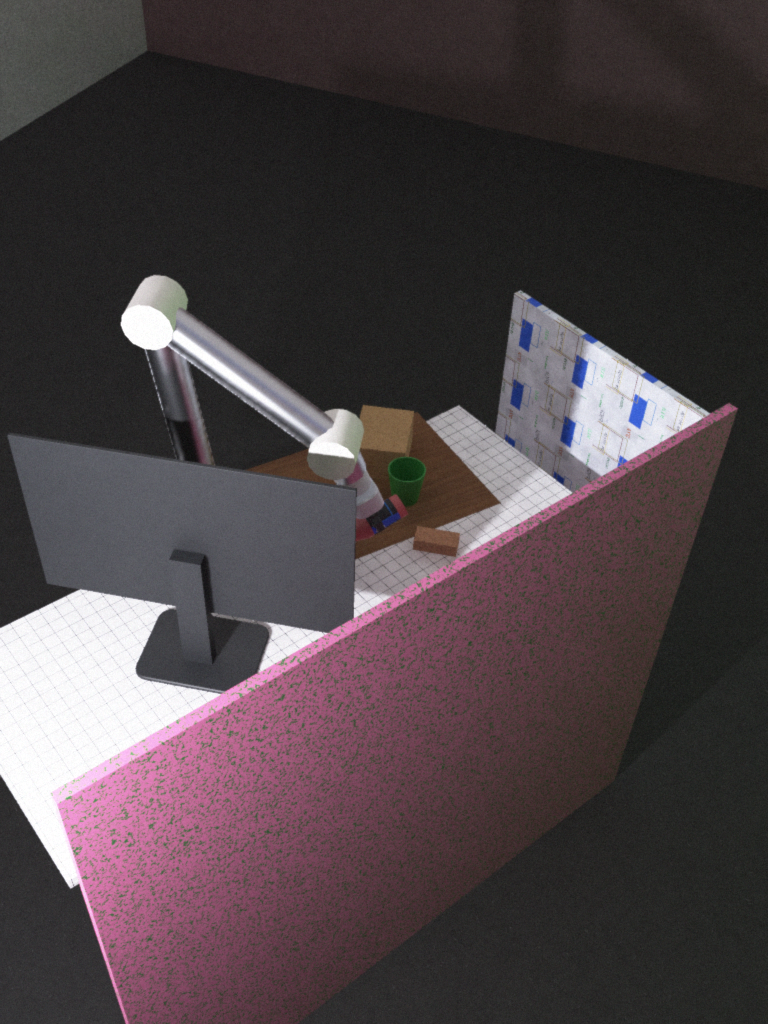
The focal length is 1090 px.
Query: Distance from the spot at [244, 646] to the monitor at [192, 550]? [m] Round it.
Result: 0.3 m
Query: Distance from the box at [385, 438] to the cup at [406, 479]? [m] Round it.
Result: 0.1 m
Query: Distance from the spot at [414, 540] to the spot at [239, 572]? [m] Round it.
Result: 0.5 m
Query: Distance from the spot at [367, 568] to the spot at [281, 615]? [m] Round it.
Result: 0.3 m
Query: Distance from the spot at [194, 568] to the spot at [116, 766]? [m] Round it.
Result: 0.5 m
